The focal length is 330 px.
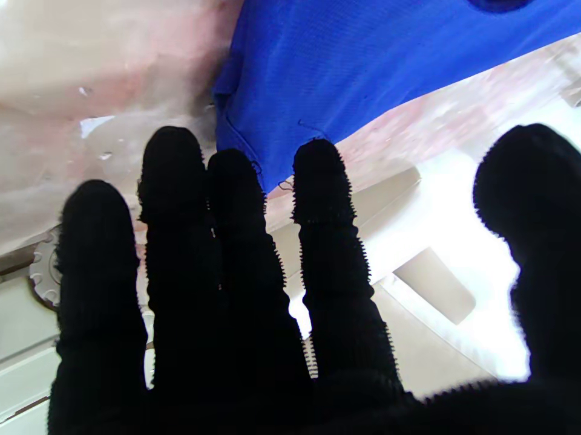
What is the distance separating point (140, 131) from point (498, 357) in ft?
1.998

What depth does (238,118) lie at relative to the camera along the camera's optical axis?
0.528ft

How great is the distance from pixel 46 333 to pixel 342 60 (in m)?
0.213

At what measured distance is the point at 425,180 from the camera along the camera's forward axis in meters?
0.667

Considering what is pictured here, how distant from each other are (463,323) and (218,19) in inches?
22.74

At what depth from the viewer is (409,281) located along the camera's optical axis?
0.557 meters

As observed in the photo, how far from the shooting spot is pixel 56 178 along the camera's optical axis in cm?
15.2

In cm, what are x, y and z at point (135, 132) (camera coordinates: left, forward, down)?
(7.6, 15.6, -4.2)

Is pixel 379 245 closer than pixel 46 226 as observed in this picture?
No

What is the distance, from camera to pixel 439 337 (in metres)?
0.521

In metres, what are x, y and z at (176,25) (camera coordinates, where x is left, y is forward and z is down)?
(0.043, 0.120, -0.072)

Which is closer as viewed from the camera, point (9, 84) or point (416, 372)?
point (9, 84)

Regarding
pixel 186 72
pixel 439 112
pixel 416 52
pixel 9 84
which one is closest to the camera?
pixel 9 84

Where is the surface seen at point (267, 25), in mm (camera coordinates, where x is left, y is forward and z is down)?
(9, 126, -74)

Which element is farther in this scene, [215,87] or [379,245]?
[379,245]

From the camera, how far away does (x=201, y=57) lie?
140 millimetres

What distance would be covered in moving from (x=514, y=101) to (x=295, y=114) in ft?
1.902

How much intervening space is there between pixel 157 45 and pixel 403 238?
525 mm

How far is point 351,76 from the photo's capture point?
185 mm

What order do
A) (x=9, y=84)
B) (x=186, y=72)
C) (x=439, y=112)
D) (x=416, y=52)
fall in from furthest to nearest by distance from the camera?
(x=439, y=112) → (x=416, y=52) → (x=186, y=72) → (x=9, y=84)

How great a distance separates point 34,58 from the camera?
100 millimetres

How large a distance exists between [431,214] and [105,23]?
620 millimetres

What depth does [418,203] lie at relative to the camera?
630mm
